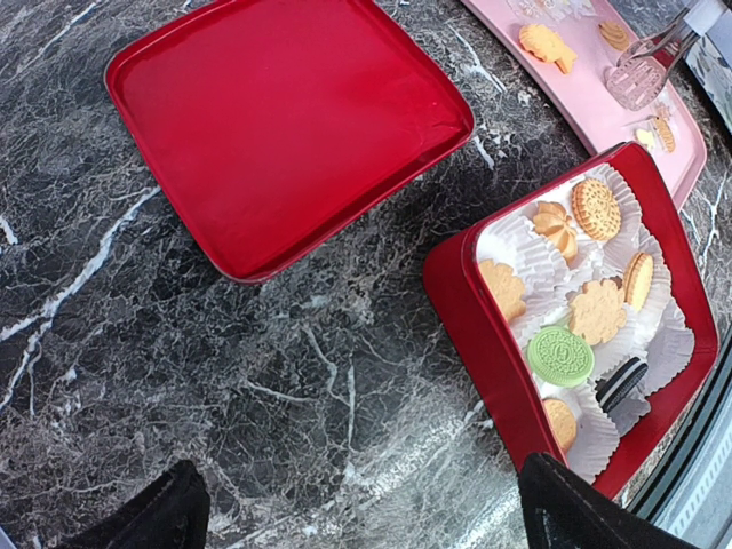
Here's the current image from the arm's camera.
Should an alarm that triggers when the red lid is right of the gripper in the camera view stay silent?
Yes
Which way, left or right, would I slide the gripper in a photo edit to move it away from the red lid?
Right
